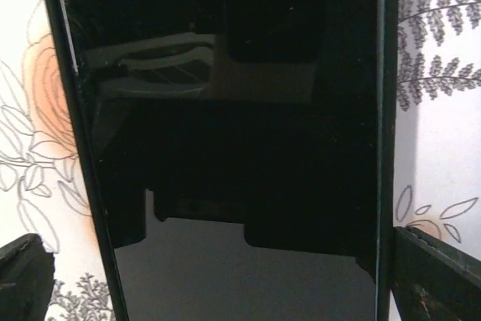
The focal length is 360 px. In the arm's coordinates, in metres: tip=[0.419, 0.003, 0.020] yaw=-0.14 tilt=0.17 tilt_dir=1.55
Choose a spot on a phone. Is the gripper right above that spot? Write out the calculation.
Phone: pixel (224, 23)
Spot straight below the gripper: (221, 248)
Error right in the picture ≈ 0.002 m
Error up in the picture ≈ 0.058 m
Picture right, in the arm's axes = (cos(yaw), sin(yaw)) = (cos(-0.14), sin(-0.14)) = (0.990, -0.140)
Picture up, in the arm's axes = (-sin(yaw), cos(yaw)) = (0.140, 0.990)
Move = error right × picture right + error up × picture up = 0.002 × (0.990, -0.140) + 0.058 × (0.140, 0.990) = (0.010, 0.057) m
Goal = tip + move = (0.419, 0.003) + (0.010, 0.057) = (0.429, 0.060) m
Distance to move = √(0.010² + 0.057²) = 0.058 m
Lined up (within 0.02 m)? 0.058 ≥ 0.02, so no
